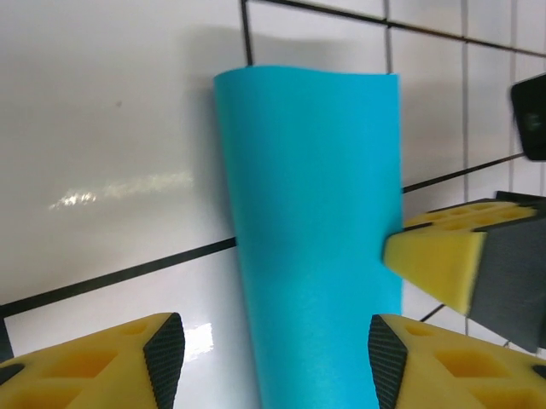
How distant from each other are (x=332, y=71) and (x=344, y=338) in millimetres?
129

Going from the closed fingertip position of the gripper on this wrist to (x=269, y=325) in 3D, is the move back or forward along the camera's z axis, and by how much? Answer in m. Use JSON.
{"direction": "forward", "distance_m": 0.044}

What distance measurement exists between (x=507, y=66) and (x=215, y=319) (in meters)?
0.338

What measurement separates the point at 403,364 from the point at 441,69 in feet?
0.750

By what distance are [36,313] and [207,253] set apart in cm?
5.9

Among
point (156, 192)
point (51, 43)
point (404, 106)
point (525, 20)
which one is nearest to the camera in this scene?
point (51, 43)

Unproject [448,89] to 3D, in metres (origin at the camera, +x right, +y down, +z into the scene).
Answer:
(0.128, -0.085, 0.243)

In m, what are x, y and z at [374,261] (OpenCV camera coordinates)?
(0.047, 0.025, 0.154)

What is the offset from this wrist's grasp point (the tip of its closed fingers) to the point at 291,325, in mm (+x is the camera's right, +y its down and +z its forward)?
(7, 14, 43)

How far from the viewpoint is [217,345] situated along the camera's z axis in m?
0.142

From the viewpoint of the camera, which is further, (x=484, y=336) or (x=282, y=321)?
(x=484, y=336)

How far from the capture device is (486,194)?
299 mm

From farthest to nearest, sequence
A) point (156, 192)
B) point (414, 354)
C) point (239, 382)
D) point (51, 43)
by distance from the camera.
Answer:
point (239, 382) → point (156, 192) → point (51, 43) → point (414, 354)

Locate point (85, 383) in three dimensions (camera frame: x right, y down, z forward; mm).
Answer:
(-32, 30, 57)

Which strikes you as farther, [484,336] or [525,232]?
[484,336]

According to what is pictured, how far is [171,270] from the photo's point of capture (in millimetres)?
127

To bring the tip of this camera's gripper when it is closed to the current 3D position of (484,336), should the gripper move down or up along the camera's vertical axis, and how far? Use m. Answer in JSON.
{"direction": "down", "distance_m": 0.092}

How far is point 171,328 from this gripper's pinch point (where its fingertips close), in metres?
0.028

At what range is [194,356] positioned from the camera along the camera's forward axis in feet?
0.445

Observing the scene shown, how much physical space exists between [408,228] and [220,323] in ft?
0.324

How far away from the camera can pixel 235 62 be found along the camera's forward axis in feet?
0.447

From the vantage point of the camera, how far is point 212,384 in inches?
5.58

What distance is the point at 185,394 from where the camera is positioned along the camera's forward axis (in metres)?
0.135

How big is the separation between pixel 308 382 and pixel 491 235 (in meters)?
0.095

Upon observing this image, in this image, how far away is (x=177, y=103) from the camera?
12.3 cm

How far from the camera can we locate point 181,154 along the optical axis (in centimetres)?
12.6

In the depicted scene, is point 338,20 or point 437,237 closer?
point 437,237
